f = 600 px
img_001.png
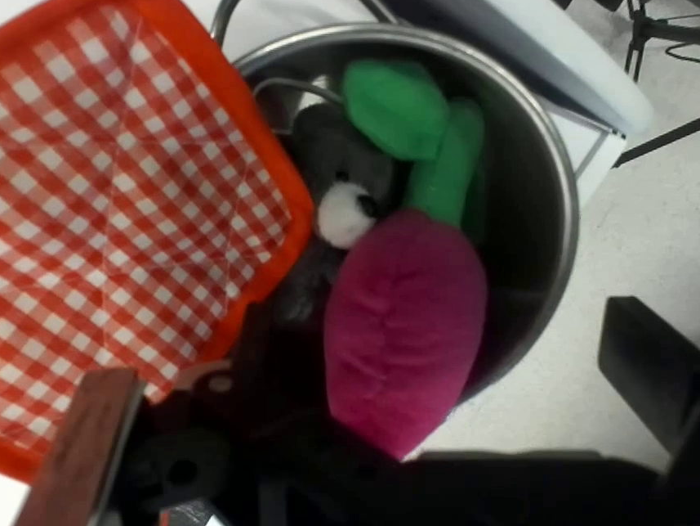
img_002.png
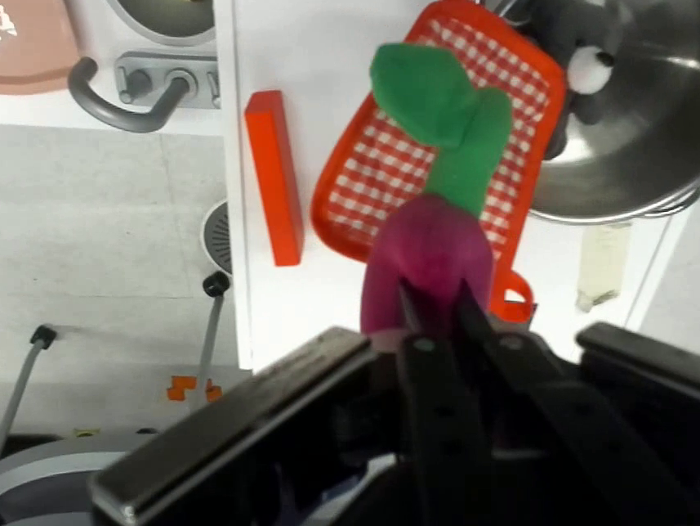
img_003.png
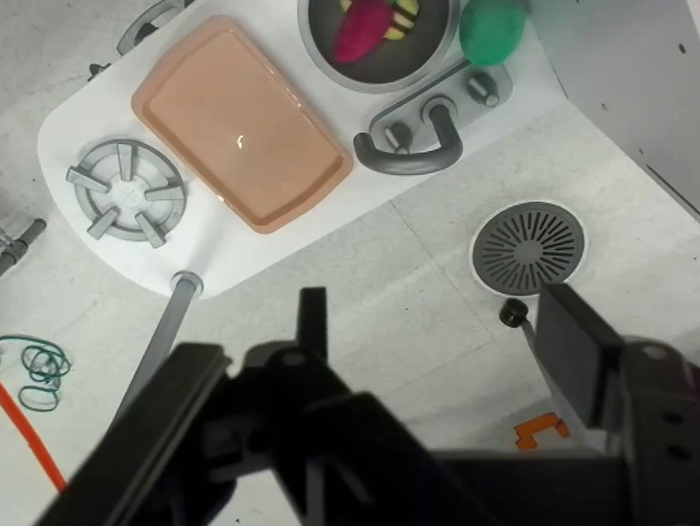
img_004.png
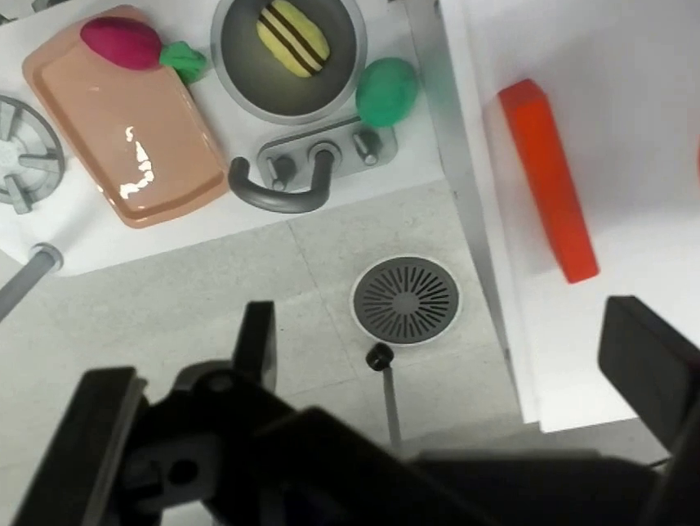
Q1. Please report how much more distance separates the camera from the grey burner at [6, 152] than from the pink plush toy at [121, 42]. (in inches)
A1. By about 4.9in.

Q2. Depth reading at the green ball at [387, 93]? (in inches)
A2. Estimated at 23.2in.

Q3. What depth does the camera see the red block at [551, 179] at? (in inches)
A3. The depth is 10.2in.

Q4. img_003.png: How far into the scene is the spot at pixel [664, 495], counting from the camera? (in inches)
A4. Approximately 3.1in.

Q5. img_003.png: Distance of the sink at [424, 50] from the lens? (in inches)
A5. 24.8in from the camera.

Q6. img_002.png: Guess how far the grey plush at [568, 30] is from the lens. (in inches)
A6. Estimated at 10.1in.

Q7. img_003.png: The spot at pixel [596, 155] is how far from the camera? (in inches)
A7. 44.9in from the camera.

